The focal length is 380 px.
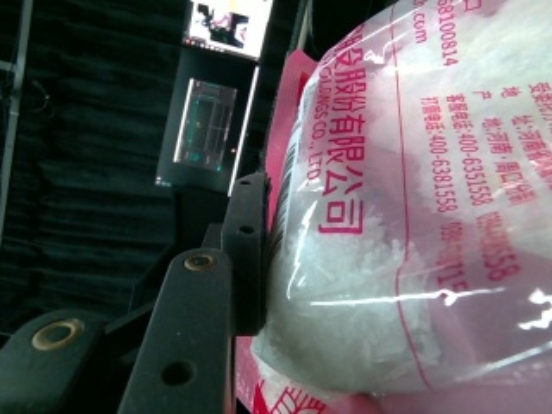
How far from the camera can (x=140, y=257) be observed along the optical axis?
228.6 cm

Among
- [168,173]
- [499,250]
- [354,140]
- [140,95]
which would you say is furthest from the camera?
[140,95]

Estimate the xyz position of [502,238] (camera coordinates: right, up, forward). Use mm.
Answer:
(49, -7, 79)

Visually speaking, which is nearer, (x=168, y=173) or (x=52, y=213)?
(x=168, y=173)

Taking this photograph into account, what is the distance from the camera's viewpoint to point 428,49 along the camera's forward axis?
0.467 ft

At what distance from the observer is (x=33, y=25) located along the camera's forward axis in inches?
80.41

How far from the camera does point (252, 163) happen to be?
74.13 inches

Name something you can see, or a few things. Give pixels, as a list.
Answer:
- clear film (435, 214)

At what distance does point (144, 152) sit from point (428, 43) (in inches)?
86.71

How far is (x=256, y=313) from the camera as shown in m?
0.08

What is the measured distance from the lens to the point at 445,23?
0.467ft

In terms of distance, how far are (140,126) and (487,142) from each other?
2.25 meters

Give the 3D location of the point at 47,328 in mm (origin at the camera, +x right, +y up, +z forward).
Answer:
(-39, -21, 64)

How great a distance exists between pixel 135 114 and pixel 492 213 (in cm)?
228.4

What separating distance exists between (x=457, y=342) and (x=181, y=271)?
57mm

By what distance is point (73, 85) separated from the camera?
2.12 metres

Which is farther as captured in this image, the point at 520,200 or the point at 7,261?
the point at 7,261

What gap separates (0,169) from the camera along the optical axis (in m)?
2.22
